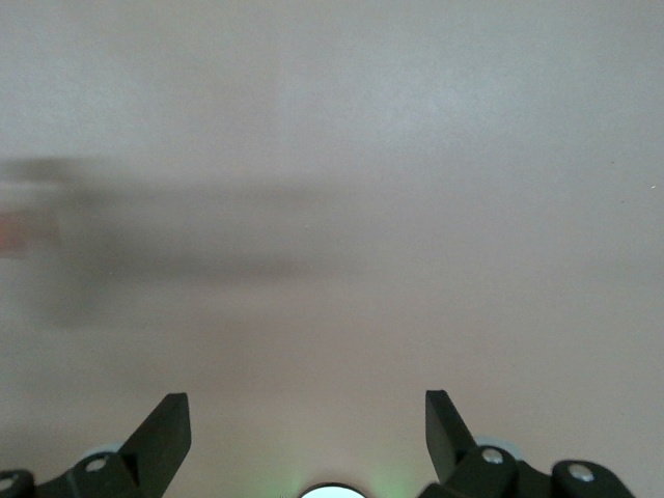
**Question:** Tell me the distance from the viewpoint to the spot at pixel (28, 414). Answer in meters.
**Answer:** 0.666 meters

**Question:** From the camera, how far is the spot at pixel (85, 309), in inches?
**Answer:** 23.9 inches

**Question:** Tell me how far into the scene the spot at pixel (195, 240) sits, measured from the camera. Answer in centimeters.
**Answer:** 56.8 centimeters

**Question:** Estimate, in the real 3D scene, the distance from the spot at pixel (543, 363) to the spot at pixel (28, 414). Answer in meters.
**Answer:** 0.835 meters

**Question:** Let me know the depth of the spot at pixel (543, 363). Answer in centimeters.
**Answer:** 59.8 centimeters

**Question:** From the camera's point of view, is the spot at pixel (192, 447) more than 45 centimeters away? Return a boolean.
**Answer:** True

